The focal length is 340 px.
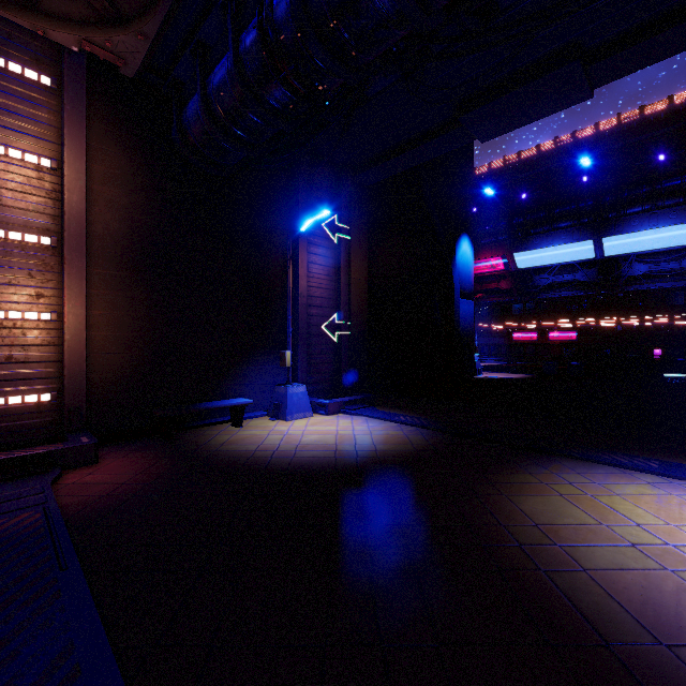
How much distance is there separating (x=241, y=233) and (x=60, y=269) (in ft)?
16.0

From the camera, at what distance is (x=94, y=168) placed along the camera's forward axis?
27.0ft

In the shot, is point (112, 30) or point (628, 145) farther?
point (628, 145)

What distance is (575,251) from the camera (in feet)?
71.4

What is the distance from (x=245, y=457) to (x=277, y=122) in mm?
7210

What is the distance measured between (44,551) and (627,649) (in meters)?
5.59

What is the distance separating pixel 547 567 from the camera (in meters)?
3.61

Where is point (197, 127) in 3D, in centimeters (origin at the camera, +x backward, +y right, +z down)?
(-853, -361, -537)

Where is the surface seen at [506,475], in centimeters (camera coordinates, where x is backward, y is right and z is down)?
(-613, 292, 237)

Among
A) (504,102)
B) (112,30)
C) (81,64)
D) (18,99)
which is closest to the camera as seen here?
(112,30)

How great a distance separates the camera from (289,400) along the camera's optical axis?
10516 mm

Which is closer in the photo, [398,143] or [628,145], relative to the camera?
[398,143]

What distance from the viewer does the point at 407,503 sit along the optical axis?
5062 millimetres

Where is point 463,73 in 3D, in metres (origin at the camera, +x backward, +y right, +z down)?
(-8.84, 3.11, -6.94)

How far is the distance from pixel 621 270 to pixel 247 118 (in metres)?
22.9

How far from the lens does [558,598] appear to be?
125 inches

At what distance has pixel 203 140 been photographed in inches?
344

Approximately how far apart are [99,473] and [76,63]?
28.8 feet

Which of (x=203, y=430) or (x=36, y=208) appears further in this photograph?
(x=203, y=430)

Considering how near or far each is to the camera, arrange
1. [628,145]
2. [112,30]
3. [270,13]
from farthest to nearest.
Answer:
[628,145]
[112,30]
[270,13]

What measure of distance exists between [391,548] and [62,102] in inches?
424

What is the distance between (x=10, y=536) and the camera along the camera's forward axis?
4.06 meters

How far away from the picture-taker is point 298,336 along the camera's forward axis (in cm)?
1208
